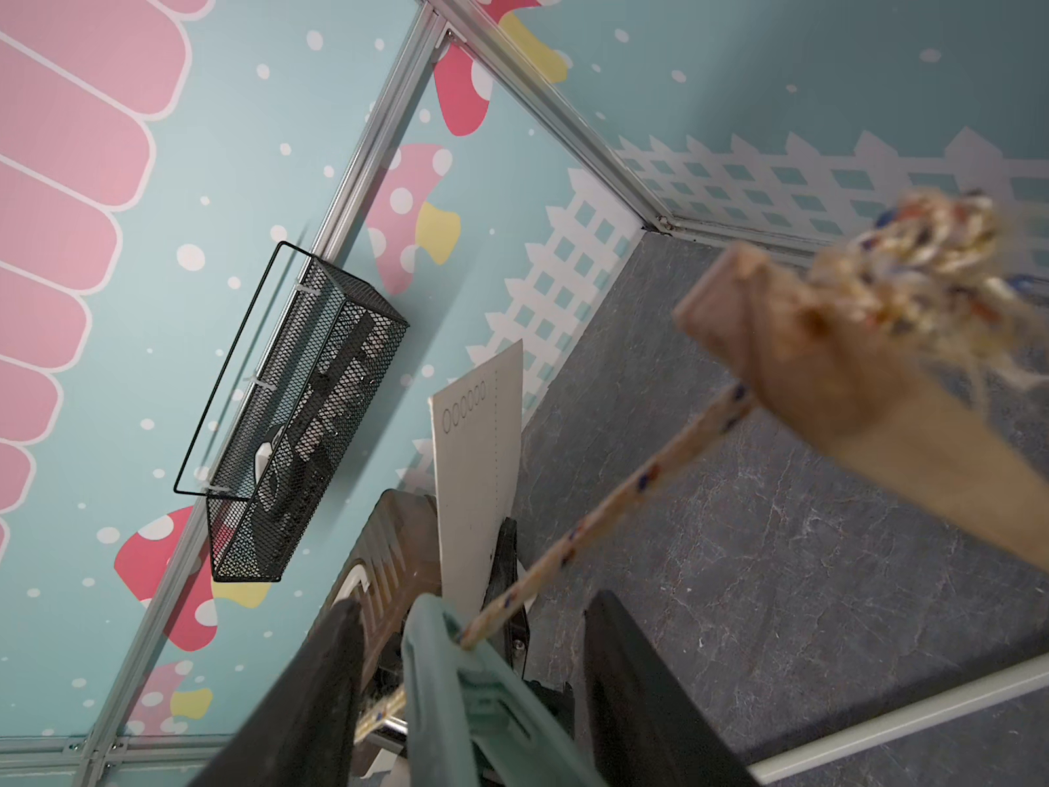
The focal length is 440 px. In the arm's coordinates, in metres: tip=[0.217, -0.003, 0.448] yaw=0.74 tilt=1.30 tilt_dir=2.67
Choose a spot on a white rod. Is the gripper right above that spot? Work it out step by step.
White rod: at (939, 706)
Spot straight below the gripper: (960, 720)
Offset right in the image ≈ -0.005 m
Offset up in the image ≈ 0.008 m
Image right, in the arm's axes = (cos(yaw), sin(yaw)) = (cos(0.74), sin(0.74)) = (0.738, 0.674)
Image up, in the arm's axes = (-sin(yaw), cos(yaw)) = (-0.674, 0.738)
Move = offset right × image right + offset up × image up = -0.005 × (0.738, 0.674) + 0.008 × (-0.674, 0.738) = (-0.009, 0.003) m
New position = tip + move = (0.217, -0.003) + (-0.009, 0.003) = (0.208, 0.000) m
Length of the move = √((-0.009)² + 0.003²) = 0.009 m
Lined up (within 0.02 m)? 0.009 < 0.02, so yes
